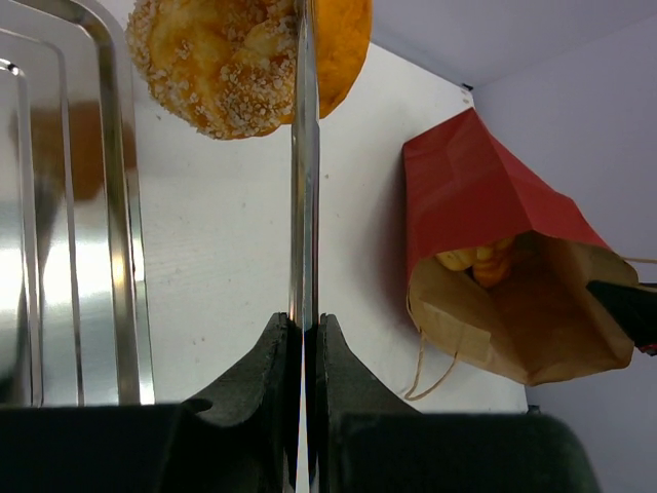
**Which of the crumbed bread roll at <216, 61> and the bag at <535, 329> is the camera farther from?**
the bag

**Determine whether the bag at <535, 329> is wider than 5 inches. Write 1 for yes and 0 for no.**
1

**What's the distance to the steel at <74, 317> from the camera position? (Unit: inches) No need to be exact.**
10 inches

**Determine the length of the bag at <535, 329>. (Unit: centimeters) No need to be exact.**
35 centimeters

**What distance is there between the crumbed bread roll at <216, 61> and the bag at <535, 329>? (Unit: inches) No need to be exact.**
23 inches

